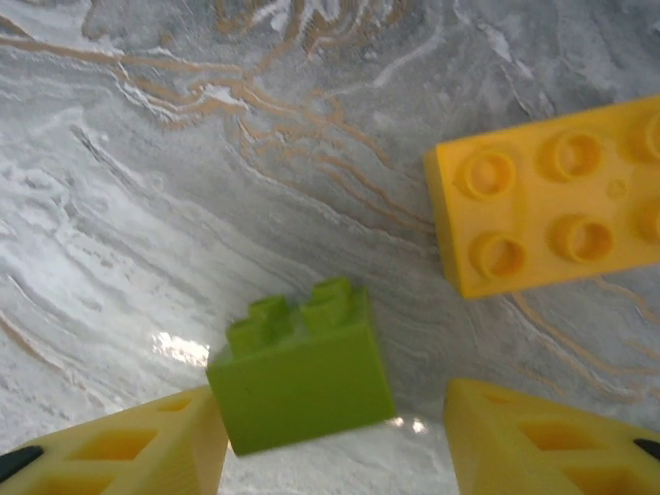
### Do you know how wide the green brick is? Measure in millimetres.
31

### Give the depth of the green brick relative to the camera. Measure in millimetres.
72

